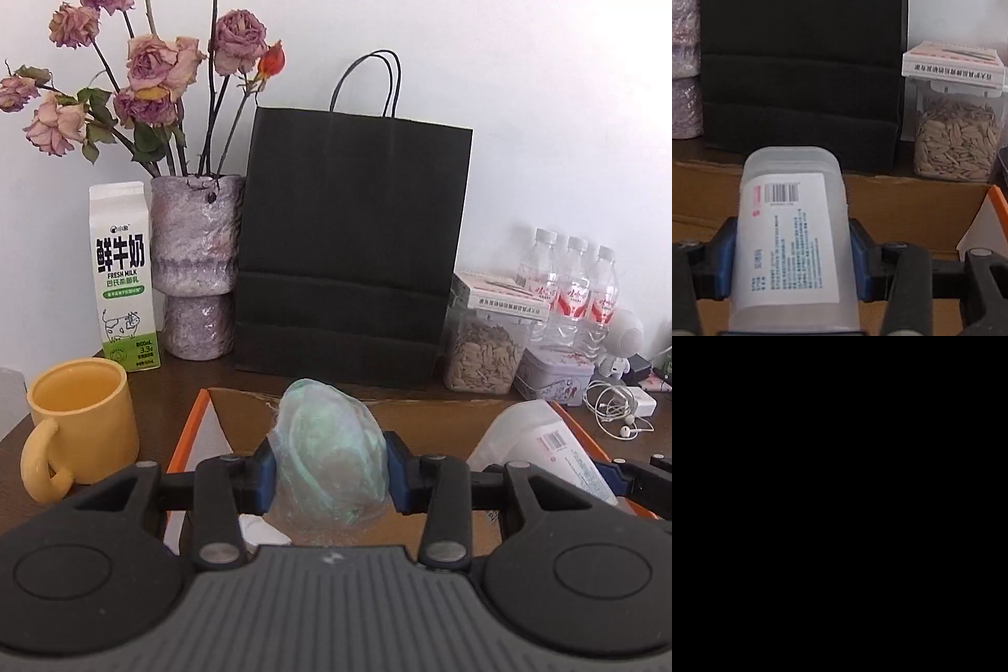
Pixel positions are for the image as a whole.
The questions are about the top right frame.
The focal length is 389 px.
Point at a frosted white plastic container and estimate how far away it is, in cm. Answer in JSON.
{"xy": [793, 234], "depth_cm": 11.2}
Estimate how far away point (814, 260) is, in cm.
10.4
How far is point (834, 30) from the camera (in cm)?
41.7
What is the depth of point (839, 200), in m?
0.125
